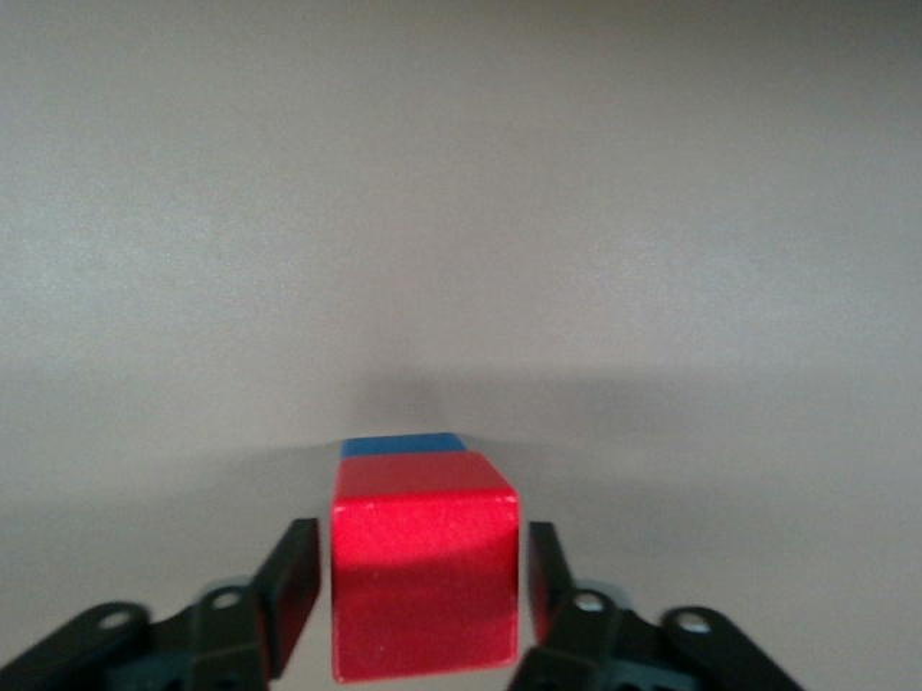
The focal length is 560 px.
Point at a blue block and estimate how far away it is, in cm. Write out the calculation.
Position in the image: (401, 445)
Endpoints: (341, 448), (462, 441)
Span in the image = sqrt((462 - 341)**2 + (448 - 441)**2) = 121 px
Real span ~ 4.9 cm
Distance from the camera = focal length * real span / span in the image = 560 * 4.9 / 121 = 22.7 cm
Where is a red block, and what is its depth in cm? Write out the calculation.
Position in the image: (422, 577)
Endpoints: (332, 559), (519, 559)
Span in the image = 519 - 332 = 187 px
Real span ~ 5.0 cm
Distance from the camera = focal length * real span / span in the image = 560 * 5.0 / 187 = 15.0 cm
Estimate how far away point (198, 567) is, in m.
0.23
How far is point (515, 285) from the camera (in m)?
0.25
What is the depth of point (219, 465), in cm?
23.1
